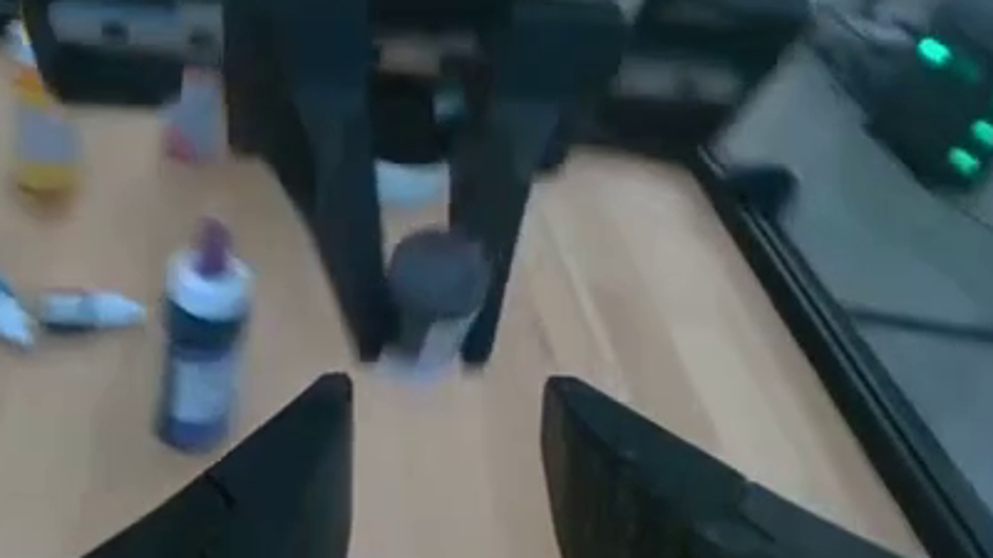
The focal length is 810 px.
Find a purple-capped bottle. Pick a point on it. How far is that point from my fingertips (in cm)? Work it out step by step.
Where the fingertips would meet: pixel (457, 430), depth ≈ 10.9 cm
Purple-capped bottle: pixel (207, 279), depth ≈ 31.9 cm
Ahead = object depth − fingertip depth = 31.9 − 10.9 = 21.0 cm
Right of the fingertips ≈ -7.9 cm
Down from the fingertips ≈ -2.4 cm
Distance = √(ahead² + right² + down²) = √(21.0² + (-7.9)² + (-2.4)²) = 22.6 cm
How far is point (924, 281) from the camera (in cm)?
262.6
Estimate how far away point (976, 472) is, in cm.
194.5
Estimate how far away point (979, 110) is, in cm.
308.2
